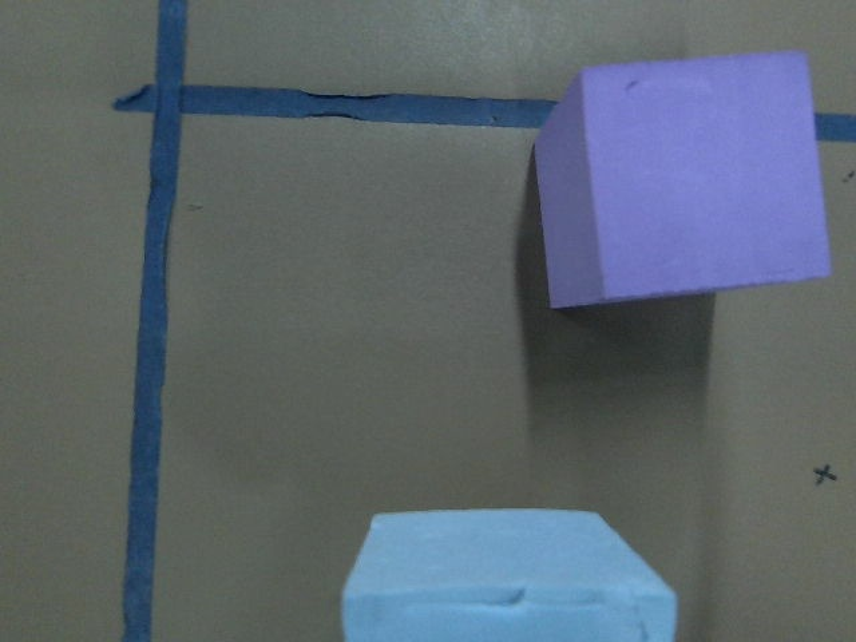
**Question:** If a spotlight sweeping sideways lit the purple block at <678, 167> first and then the blue block at <527, 574>, which way was it moving, left or right?
**Answer:** Left

**Question:** Which side edge of the image does the purple block at <678, 167> fail to be nearer to than the blue block at <527, 574>, left or right?
**Answer:** Left

